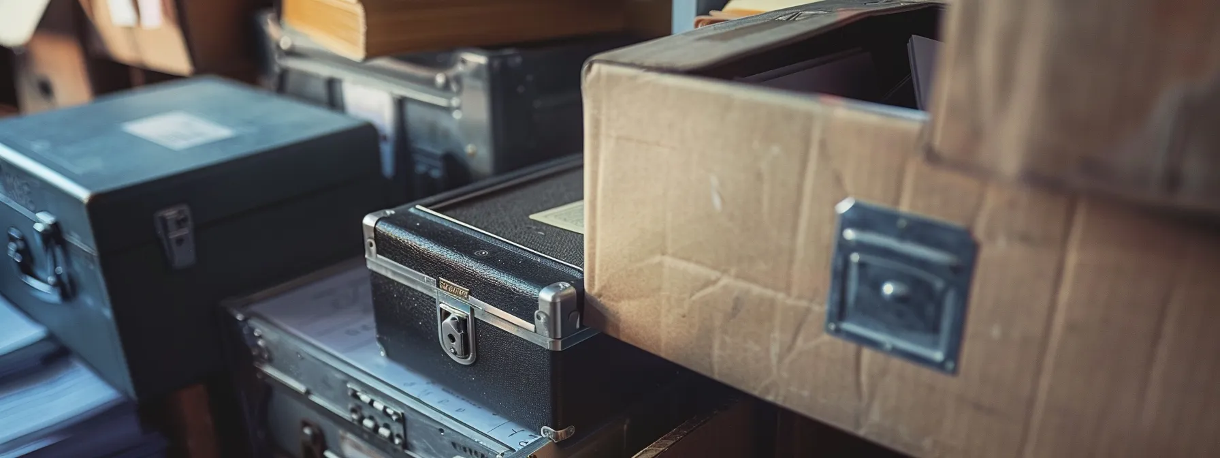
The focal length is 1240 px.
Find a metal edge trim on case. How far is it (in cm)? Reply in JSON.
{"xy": [477, 307], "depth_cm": 104.8}
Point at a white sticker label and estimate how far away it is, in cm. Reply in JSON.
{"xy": [177, 129], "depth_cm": 136.3}
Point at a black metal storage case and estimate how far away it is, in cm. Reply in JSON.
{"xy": [446, 104], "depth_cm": 136.8}
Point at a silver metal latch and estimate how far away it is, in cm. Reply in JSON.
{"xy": [901, 283], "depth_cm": 78.8}
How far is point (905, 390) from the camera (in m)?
0.809
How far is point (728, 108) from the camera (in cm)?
81.5
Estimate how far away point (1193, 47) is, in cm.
65.3
